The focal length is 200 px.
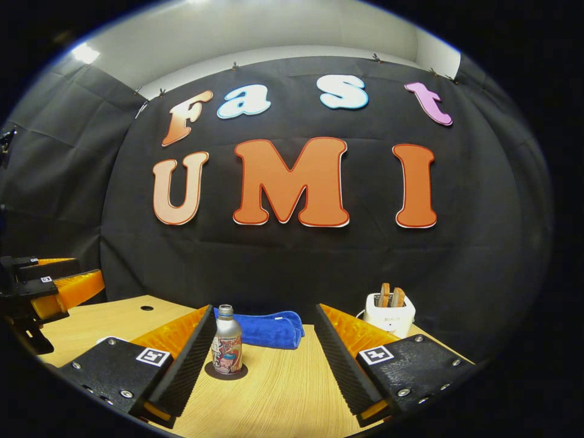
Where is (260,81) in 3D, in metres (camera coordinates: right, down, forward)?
(-0.123, -0.791, 0.746)

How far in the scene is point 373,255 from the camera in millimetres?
581

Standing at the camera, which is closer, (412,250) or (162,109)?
(412,250)

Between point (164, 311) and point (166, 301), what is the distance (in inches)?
4.59

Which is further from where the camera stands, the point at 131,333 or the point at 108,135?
the point at 108,135

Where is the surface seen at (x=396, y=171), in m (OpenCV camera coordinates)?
(0.358, -0.181, 0.578)

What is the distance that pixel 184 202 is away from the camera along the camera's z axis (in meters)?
0.673

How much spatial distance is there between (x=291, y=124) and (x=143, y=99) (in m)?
1.203

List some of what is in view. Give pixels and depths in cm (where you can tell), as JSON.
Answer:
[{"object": "water bottle", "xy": [227, 340]}, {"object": "folded blue cloth", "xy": [264, 328], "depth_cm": 50.8}, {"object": "teacup", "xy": [102, 338]}, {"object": "dark round coaster", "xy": [239, 374]}]

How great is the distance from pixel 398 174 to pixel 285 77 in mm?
731

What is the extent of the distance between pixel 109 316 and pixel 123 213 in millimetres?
592

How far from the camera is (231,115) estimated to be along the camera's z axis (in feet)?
2.390

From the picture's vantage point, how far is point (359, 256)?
590 mm

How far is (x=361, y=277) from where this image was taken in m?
0.581

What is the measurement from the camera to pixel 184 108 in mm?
802

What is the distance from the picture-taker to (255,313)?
61.0 cm

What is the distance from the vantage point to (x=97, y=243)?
598mm

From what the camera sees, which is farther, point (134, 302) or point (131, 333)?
point (134, 302)
